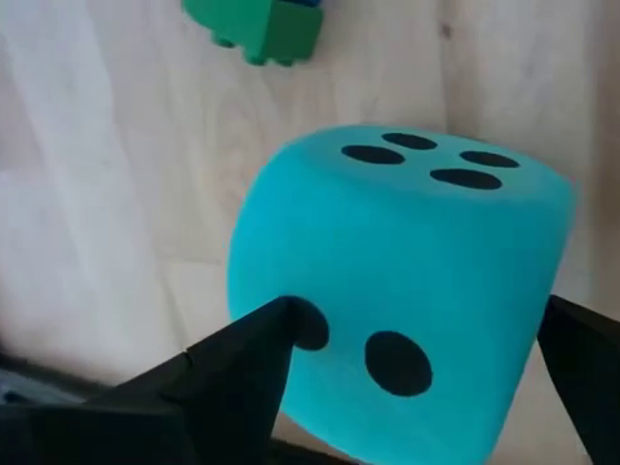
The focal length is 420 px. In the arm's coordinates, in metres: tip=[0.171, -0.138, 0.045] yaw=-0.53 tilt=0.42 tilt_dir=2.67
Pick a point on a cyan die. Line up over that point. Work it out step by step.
Cyan die: at (401, 264)
Spot straight below the gripper: (411, 310)
Gap right in the picture ≈ 0.004 m
Gap up in the picture ≈ 0.022 m
Picture right, in the arm's axes = (cos(yaw), sin(yaw)) = (cos(-0.53), sin(-0.53)) = (0.863, -0.506)
Picture up, in the arm's axes = (-sin(yaw), cos(yaw)) = (0.506, 0.863)
Move = gap right × picture right + gap up × picture up = 0.004 × (0.863, -0.506) + 0.022 × (0.506, 0.863) = (0.015, 0.017) m
Goal = tip + move = (0.171, -0.138) + (0.015, 0.017) = (0.186, -0.121) m
Distance to move = √(0.015² + 0.017²) = 0.023 m
Lined up before the move (within 0.02 m)? 0.023 ≥ 0.02, so no
